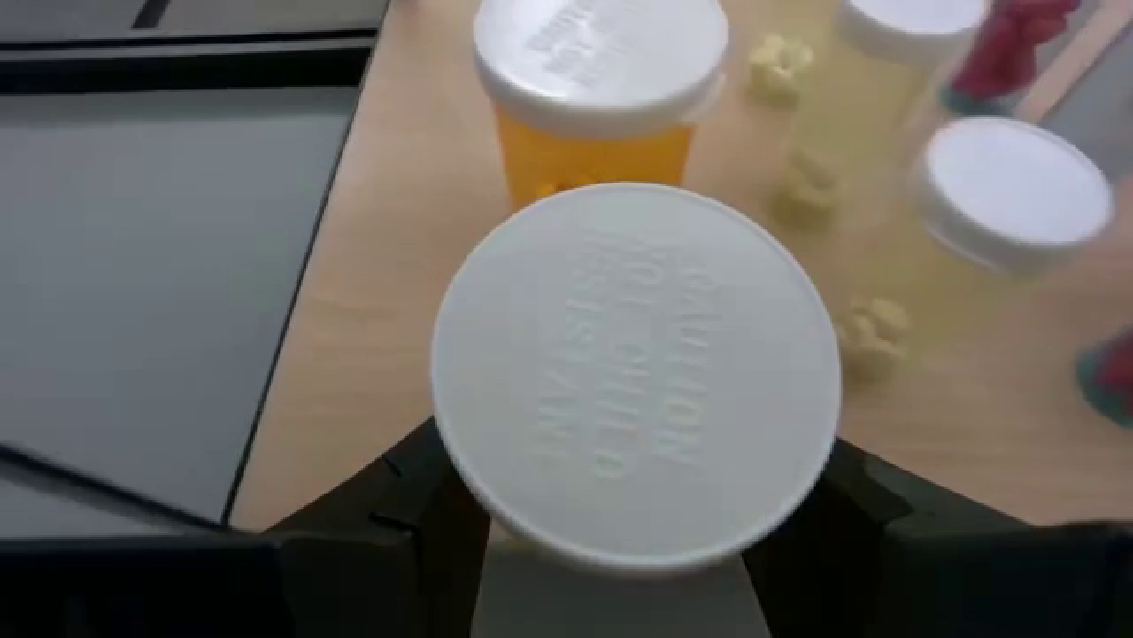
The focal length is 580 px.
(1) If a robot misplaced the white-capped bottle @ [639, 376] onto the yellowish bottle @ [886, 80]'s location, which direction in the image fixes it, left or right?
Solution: left
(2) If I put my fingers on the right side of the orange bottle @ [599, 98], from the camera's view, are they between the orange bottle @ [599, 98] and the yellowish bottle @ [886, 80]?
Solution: yes
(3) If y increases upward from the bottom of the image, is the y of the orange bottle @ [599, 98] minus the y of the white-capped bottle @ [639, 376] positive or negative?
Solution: positive
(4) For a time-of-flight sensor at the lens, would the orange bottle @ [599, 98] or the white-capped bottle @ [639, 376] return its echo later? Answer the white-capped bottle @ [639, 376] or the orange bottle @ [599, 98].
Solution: the orange bottle
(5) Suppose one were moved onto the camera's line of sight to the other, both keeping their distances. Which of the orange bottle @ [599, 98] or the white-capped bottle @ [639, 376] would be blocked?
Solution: the orange bottle
